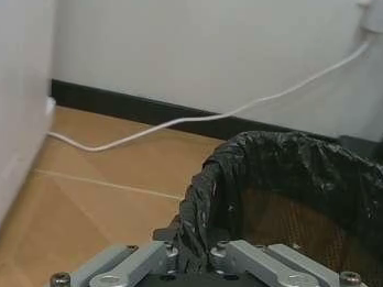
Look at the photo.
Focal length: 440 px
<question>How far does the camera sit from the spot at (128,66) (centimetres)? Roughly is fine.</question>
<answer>90 centimetres</answer>
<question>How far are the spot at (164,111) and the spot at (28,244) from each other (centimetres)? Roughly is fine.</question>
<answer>43 centimetres</answer>
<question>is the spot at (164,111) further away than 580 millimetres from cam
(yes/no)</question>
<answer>yes</answer>
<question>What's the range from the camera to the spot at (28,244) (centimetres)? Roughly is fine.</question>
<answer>61 centimetres</answer>
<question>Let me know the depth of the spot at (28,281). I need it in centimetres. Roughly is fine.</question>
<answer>56 centimetres</answer>
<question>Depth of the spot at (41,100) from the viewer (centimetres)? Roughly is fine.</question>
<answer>66 centimetres</answer>
